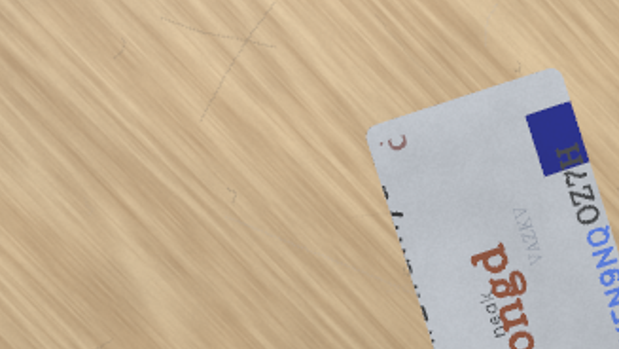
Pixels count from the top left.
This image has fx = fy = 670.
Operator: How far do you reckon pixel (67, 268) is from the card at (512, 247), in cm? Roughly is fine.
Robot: 11 centimetres
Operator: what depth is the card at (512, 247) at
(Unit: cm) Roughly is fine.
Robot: 17 centimetres
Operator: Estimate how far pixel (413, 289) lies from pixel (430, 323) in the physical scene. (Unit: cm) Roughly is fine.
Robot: 1 centimetre
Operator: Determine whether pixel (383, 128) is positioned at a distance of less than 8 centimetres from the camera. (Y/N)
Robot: N
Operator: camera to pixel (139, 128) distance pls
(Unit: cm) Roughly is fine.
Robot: 18 centimetres
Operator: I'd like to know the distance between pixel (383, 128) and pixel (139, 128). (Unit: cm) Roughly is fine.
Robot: 6 centimetres
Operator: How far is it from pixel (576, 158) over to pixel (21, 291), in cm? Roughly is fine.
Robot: 15 centimetres
